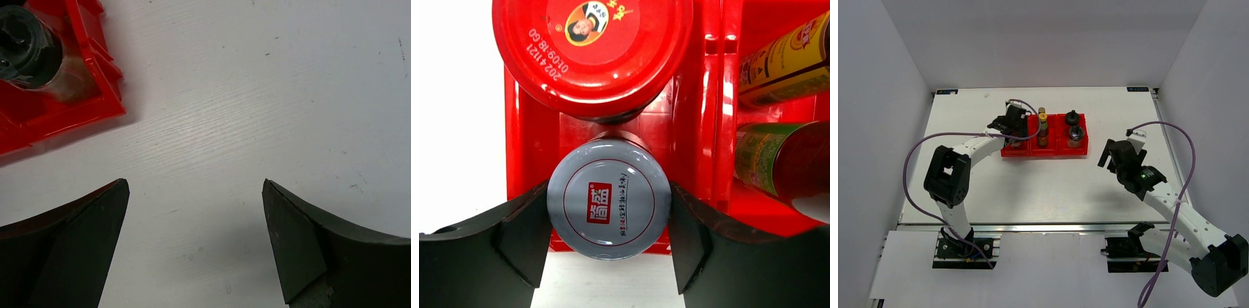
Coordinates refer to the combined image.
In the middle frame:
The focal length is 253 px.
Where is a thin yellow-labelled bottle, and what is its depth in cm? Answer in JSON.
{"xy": [785, 61], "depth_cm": 13.6}
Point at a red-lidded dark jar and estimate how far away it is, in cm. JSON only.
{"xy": [592, 51], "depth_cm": 8.2}
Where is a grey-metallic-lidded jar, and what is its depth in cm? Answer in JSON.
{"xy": [609, 202], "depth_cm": 11.5}
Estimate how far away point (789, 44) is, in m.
0.133
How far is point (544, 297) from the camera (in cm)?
23.8
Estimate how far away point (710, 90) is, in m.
0.137
